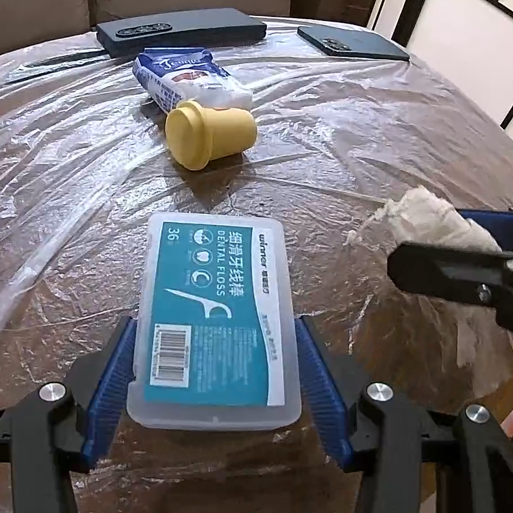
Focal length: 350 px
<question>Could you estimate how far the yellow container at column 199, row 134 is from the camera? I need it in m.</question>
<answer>0.155 m</answer>
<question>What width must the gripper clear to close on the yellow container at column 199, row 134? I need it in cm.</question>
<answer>2.8 cm</answer>
